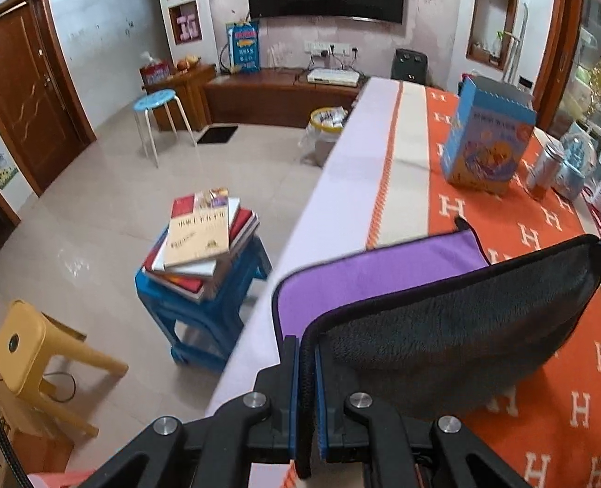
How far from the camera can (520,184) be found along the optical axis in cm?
44.6

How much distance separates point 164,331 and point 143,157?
172.5 cm

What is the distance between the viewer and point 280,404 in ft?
0.240

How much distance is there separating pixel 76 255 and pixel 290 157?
1.509 meters

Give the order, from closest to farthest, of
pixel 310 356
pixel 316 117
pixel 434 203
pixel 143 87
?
pixel 310 356 → pixel 434 203 → pixel 316 117 → pixel 143 87

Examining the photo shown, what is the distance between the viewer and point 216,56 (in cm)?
196.5

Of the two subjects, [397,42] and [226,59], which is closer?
[397,42]

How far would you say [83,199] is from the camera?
5.684 feet

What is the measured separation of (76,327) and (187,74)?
189.9 centimetres

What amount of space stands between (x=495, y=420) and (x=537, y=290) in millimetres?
162

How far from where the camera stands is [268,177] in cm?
166.4

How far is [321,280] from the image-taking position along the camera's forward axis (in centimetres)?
31.7

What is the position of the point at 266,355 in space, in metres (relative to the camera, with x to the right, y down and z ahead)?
(-0.034, 0.110, 0.268)

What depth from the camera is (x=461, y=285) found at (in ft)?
0.458

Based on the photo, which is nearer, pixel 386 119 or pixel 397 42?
pixel 386 119

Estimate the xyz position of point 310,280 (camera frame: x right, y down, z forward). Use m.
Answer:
(0.011, 0.041, 0.318)

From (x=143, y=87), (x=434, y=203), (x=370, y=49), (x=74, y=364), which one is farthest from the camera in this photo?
(x=143, y=87)

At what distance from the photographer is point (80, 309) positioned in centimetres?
114.9

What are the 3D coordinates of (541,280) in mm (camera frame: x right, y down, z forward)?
(173, 21, 150)

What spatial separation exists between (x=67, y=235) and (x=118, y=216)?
1.559 ft

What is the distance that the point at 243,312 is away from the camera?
1117 mm

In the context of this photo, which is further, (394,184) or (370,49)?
(370,49)

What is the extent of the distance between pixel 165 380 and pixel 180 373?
0.073m
